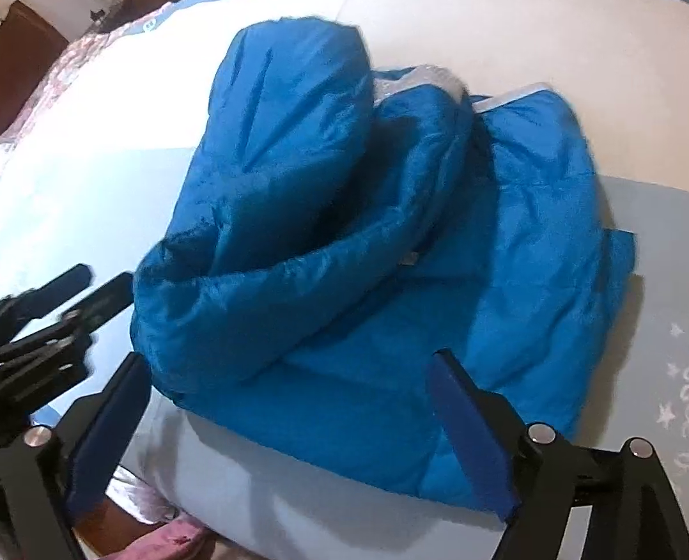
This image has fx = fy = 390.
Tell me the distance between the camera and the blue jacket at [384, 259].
16.3 cm.
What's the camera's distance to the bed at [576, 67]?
29.4 cm.
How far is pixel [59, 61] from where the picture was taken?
167.4 cm.
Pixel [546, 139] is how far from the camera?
20.5 cm.
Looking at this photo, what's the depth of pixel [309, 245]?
17.4 cm.
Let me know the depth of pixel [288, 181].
14.6 cm.
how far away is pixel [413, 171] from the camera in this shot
17.0 cm.
